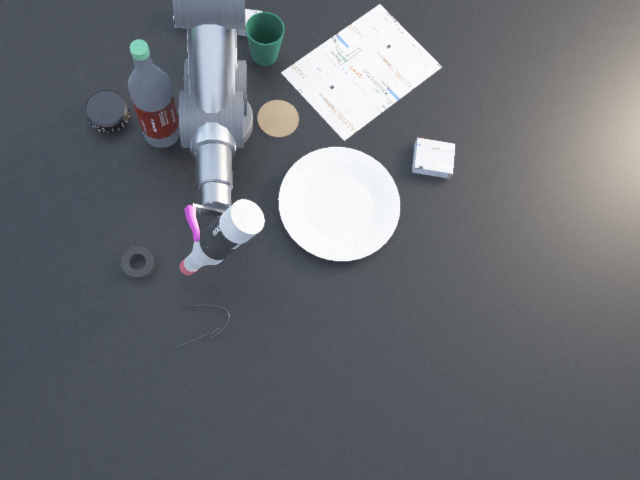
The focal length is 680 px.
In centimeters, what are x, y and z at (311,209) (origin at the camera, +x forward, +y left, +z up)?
(138.7, 1.7, 6.2)

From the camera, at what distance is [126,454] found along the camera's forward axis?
47.68 inches

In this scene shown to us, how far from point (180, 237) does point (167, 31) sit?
1.575 ft

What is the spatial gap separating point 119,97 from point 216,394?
63.4cm

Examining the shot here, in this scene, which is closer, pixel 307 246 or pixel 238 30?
pixel 307 246

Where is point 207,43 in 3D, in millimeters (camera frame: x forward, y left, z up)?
(1132, 188, 328)

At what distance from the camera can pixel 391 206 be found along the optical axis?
139.1 centimetres

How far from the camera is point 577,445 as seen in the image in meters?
1.290

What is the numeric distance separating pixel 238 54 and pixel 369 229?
0.489 m

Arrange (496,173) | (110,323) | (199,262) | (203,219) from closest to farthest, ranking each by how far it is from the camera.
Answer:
(199,262) → (110,323) → (203,219) → (496,173)

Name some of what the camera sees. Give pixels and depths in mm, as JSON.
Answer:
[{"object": "bottle", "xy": [152, 98], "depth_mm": 1224}, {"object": "plate", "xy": [339, 204], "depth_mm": 1396}]

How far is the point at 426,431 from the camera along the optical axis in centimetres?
127.2

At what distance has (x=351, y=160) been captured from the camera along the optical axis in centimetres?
141.8

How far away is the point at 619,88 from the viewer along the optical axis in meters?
1.555

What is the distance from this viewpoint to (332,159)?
141.6 cm

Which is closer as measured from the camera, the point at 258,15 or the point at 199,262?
the point at 199,262

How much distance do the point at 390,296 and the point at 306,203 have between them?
0.255 m

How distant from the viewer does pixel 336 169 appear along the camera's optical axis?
1417 millimetres
